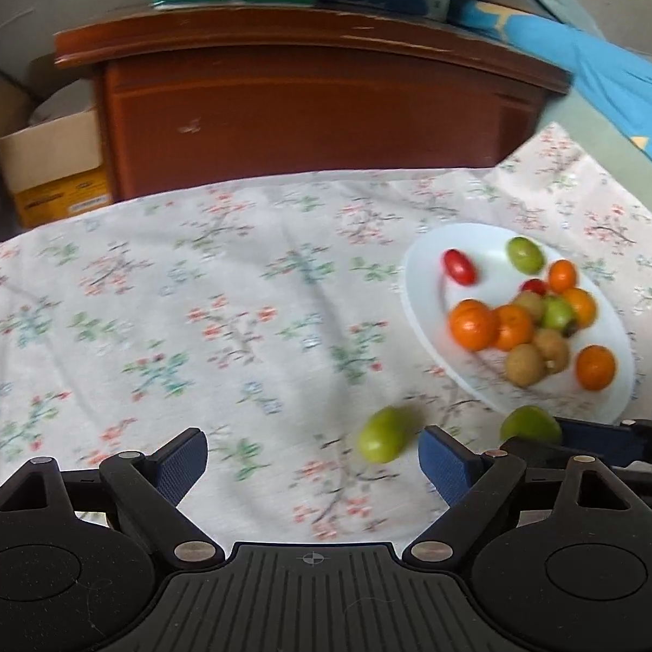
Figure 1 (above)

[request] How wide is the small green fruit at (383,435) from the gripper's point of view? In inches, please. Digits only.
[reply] 0.9
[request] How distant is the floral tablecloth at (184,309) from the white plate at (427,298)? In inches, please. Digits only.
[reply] 6.4
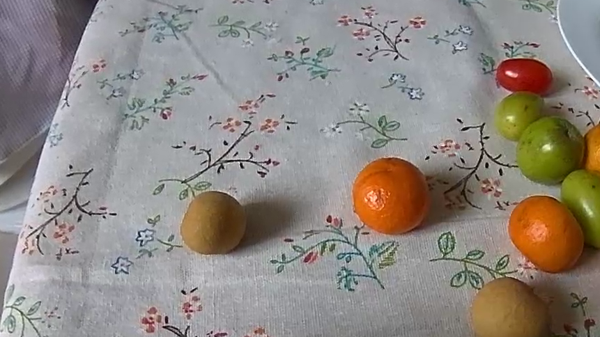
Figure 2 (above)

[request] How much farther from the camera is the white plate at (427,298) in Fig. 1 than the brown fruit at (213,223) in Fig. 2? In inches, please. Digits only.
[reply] 2.4
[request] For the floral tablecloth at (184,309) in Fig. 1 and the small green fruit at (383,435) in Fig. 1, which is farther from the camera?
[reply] floral tablecloth
